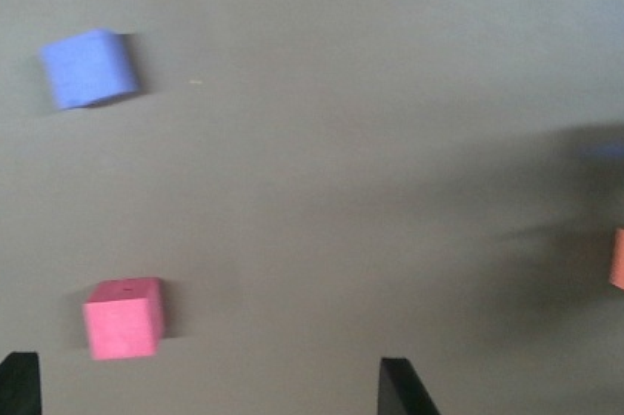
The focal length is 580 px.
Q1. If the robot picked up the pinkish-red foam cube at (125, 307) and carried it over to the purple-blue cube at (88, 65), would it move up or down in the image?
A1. Up.

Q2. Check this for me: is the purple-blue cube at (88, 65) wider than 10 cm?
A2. No.

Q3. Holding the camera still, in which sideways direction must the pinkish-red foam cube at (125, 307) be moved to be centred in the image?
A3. Right.

